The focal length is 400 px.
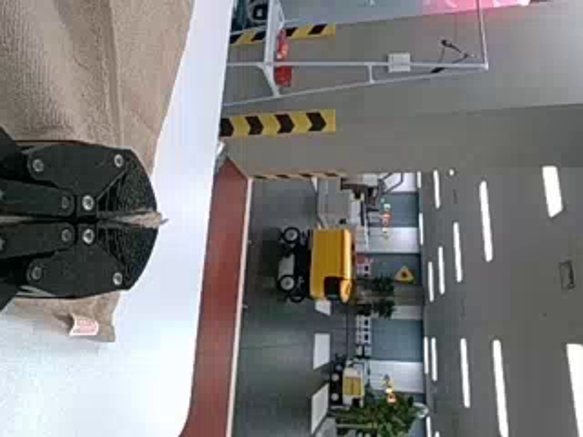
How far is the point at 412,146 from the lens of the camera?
2.477 metres

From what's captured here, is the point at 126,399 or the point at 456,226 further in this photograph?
the point at 456,226

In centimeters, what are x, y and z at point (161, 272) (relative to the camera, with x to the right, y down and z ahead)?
(-14.7, 6.0, 44.4)

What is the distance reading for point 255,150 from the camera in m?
2.641

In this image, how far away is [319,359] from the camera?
6.852m

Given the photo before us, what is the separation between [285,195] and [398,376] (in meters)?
11.483

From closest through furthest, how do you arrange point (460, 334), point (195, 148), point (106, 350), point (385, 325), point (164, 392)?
point (106, 350)
point (164, 392)
point (195, 148)
point (460, 334)
point (385, 325)

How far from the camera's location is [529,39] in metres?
2.124

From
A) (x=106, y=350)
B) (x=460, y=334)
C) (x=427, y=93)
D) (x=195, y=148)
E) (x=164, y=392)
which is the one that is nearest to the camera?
(x=106, y=350)

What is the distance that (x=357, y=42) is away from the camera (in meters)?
2.371

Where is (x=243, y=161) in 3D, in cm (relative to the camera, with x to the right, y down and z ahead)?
(-34.5, -41.0, 282.6)

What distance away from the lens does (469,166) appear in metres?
2.725

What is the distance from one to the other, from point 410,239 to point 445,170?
40.019 ft

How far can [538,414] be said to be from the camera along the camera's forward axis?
420.1cm

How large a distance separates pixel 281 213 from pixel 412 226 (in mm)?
11123

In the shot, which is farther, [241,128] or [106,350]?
[241,128]

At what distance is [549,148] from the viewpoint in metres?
2.404

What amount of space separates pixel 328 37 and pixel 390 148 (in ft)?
2.589

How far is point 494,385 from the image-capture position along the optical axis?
5.817 metres

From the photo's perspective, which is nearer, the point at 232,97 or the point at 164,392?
the point at 164,392

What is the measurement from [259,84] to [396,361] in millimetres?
13488

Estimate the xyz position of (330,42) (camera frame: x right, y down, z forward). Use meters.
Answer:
(0.240, -1.079, 2.414)

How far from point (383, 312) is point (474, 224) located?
770.4cm
